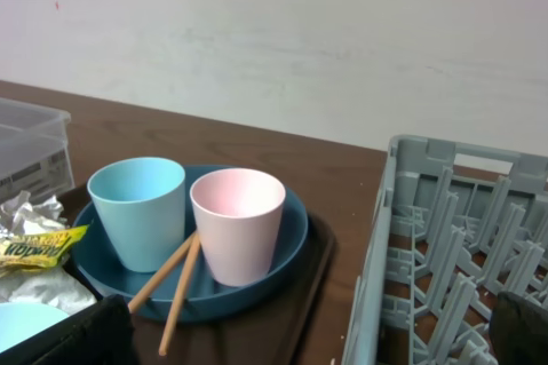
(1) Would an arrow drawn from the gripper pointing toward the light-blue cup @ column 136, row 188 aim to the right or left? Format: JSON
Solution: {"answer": "left"}
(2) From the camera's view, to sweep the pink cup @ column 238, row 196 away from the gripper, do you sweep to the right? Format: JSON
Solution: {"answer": "no"}
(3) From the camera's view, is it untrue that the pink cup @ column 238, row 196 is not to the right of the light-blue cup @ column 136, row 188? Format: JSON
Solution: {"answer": "yes"}
